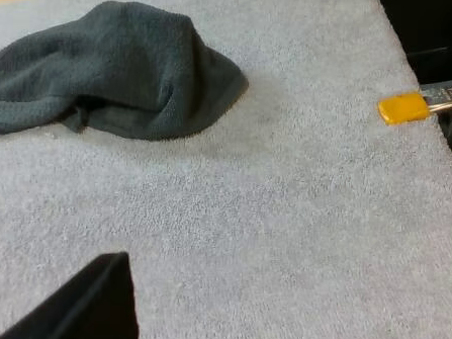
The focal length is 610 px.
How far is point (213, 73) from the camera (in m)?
0.478
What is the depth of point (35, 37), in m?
0.507
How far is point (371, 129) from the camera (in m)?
0.446
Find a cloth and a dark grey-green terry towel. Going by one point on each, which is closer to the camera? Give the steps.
Cloth: at (292, 236), depth ≈ 38.8 cm
Dark grey-green terry towel: at (128, 71), depth ≈ 46.1 cm
Comparison: 38.8 < 46.1
Answer: cloth
